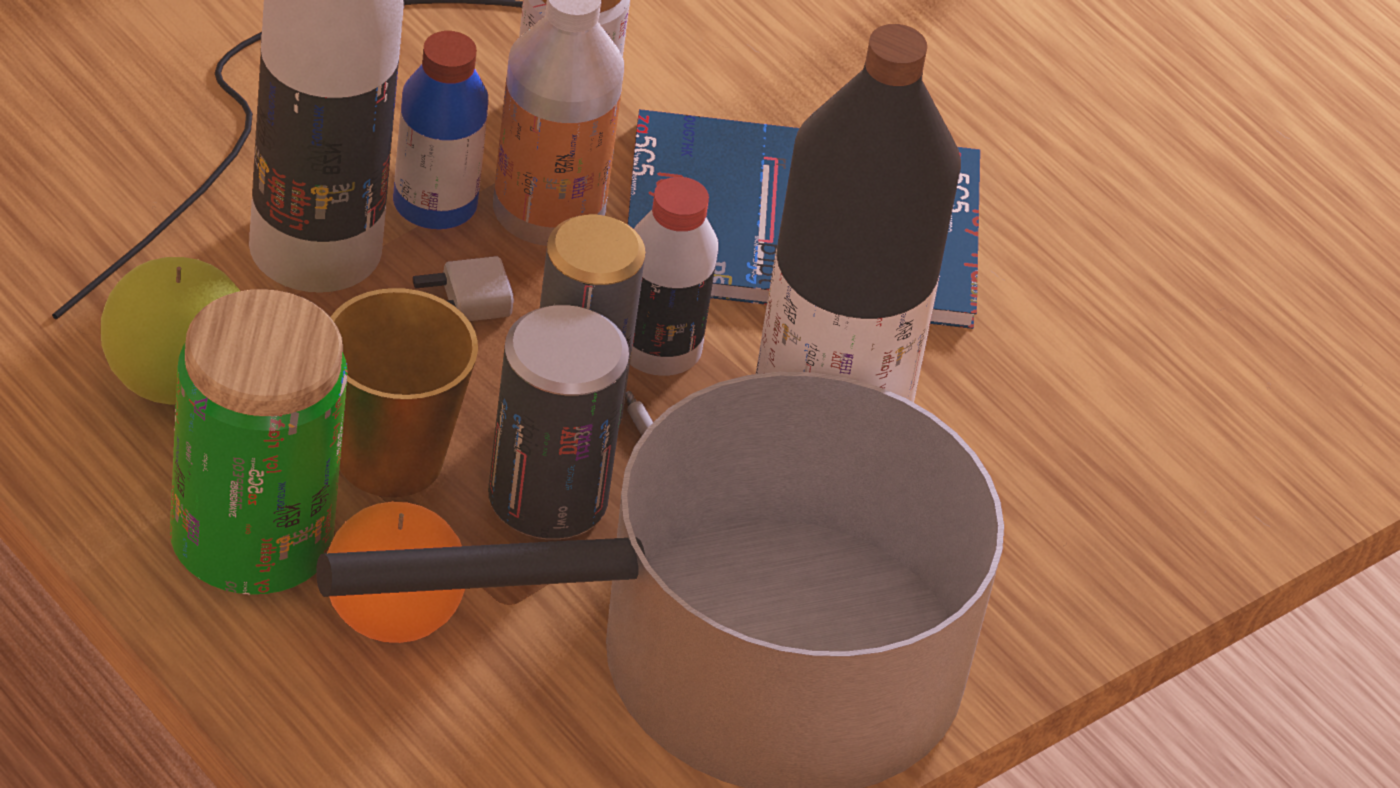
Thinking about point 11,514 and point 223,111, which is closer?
point 11,514

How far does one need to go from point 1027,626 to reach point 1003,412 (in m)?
0.160

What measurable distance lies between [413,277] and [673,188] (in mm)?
175

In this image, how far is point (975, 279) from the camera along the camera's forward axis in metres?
2.831

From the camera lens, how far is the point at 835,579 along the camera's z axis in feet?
8.758

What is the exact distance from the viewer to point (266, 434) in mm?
2525

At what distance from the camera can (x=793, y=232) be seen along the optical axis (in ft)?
8.478

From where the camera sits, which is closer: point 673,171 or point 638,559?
point 638,559

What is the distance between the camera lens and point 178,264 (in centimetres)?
268.2

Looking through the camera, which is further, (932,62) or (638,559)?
(932,62)

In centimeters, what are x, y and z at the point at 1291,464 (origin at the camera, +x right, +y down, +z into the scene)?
(33.4, 4.0, 277.4)

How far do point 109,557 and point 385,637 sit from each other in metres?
0.163

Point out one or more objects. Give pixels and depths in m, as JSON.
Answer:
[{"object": "charger", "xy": [473, 287], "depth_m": 2.774}]

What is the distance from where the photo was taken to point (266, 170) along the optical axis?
2.736m

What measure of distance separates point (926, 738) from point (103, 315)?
0.509 m

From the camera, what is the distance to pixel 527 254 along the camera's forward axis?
2823 millimetres

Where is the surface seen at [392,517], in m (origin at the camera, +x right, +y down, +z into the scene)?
(-0.161, 0.065, 2.578)

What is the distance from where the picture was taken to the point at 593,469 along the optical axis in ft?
8.651
